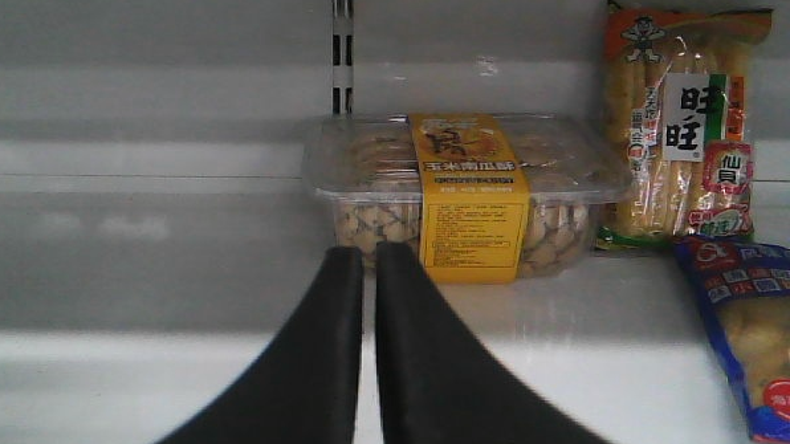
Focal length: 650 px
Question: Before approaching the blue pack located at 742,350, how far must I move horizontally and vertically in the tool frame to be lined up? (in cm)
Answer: right: 23.1 centimetres, down: 19.5 centimetres

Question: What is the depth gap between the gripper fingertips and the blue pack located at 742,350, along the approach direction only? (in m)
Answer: about 0.220 metres

